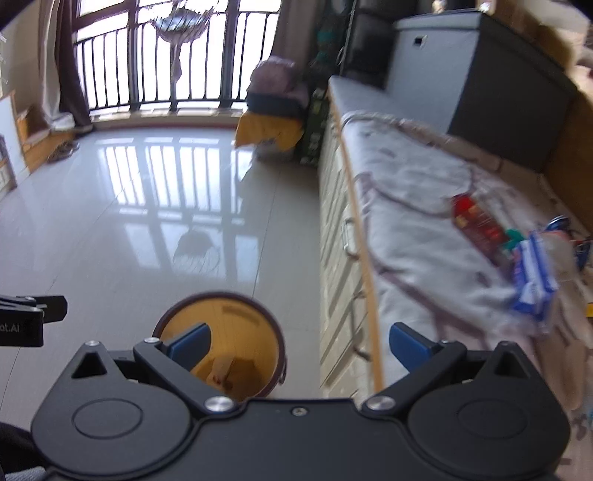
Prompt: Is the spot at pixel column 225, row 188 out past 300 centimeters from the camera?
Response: no

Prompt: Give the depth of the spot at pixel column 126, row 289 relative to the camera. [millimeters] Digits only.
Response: 795

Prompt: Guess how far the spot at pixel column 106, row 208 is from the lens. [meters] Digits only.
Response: 1.062

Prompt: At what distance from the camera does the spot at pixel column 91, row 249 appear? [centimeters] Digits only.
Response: 87.7

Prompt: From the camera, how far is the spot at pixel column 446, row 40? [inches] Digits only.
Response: 18.6

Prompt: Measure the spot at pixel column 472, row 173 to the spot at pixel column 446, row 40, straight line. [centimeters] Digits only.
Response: 39.9

